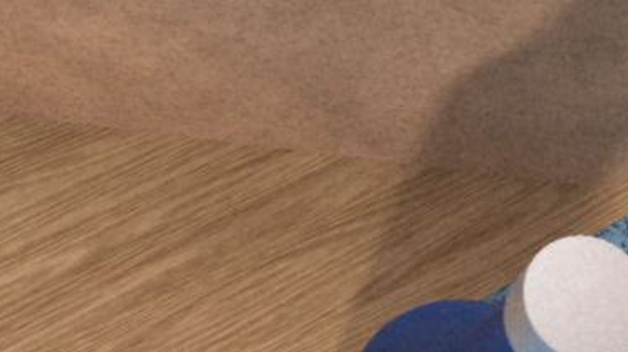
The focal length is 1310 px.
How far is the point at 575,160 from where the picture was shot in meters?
0.62

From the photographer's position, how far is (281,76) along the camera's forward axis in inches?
22.13

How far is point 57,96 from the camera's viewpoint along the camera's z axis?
595 millimetres

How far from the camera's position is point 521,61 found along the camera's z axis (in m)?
0.53
